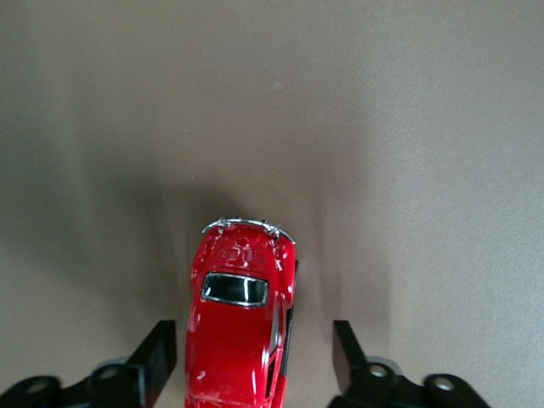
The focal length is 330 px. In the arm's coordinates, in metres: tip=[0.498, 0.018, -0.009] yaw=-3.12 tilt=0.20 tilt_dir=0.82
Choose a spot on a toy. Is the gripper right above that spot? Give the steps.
Toy: pixel (238, 323)
Spot straight below the gripper: (253, 332)
Error right in the picture ≈ 0.003 m
Error up in the picture ≈ 0.028 m
Picture right, in the arm's axes = (cos(yaw), sin(yaw)) = (cos(-3.12), sin(-3.12)) = (-1.000, -0.022)
Picture up, in the arm's axes = (-sin(yaw), cos(yaw)) = (0.022, -1.000)
Move = error right · picture right + error up · picture up = 0.003 · (-1.000, -0.022) + 0.028 · (0.022, -1.000) = (-0.002, -0.028) m
Target = tip + move = (0.498, 0.018) + (-0.002, -0.028) = (0.496, -0.010) m
Length of the move = √((-0.002)² + (-0.028)²) = 0.028 m
Lined up (within 0.02 m)? 0.028 ≥ 0.02, so no
